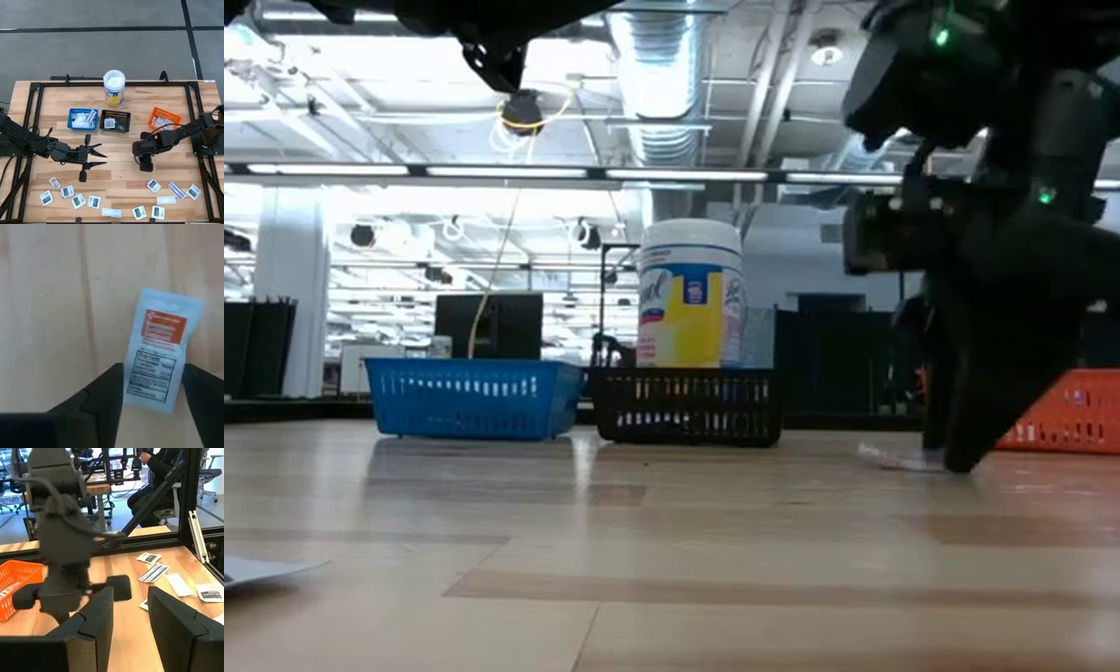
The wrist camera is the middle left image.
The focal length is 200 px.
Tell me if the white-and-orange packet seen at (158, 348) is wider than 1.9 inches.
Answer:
nope
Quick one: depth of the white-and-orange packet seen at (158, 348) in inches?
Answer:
4.1
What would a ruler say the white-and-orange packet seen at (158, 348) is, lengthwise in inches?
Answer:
2.4
